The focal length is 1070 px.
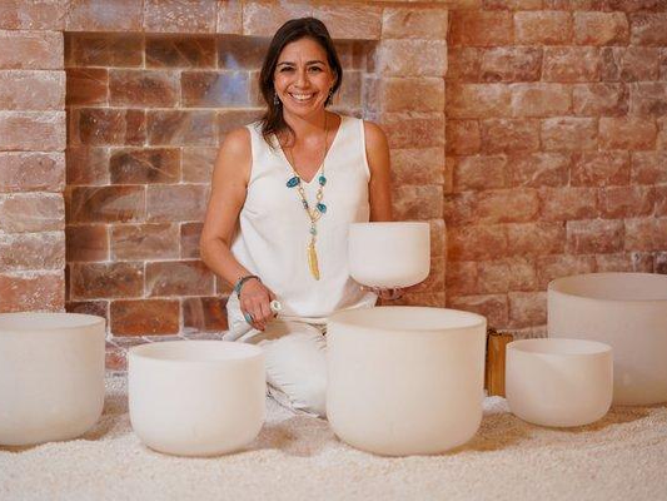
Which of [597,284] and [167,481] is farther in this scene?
[597,284]

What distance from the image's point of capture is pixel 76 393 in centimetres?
254

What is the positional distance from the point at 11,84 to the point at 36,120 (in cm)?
14

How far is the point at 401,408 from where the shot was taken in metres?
2.39

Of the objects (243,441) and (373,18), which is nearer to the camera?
(243,441)

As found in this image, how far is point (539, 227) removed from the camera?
4.28 m

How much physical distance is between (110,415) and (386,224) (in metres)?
0.90

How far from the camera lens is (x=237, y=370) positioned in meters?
2.41

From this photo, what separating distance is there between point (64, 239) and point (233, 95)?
830 millimetres

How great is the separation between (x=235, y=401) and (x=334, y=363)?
0.25 metres

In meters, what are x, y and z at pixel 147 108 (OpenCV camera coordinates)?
(-0.67, -0.51, 3.80)

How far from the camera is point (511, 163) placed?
422cm

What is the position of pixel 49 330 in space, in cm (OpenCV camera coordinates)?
(-67, 19, 251)

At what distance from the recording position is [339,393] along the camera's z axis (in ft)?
8.11

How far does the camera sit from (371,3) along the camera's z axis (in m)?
3.72

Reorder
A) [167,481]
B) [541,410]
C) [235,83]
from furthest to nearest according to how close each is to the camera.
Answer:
[235,83], [541,410], [167,481]

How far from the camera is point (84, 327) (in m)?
2.55

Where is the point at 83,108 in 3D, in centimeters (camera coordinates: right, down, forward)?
(-88, -50, 372)

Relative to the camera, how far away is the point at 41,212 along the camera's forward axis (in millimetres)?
3485

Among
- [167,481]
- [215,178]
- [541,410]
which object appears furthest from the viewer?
[215,178]

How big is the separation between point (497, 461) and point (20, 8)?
2097 millimetres

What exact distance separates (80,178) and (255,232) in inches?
34.1

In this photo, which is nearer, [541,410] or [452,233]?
[541,410]
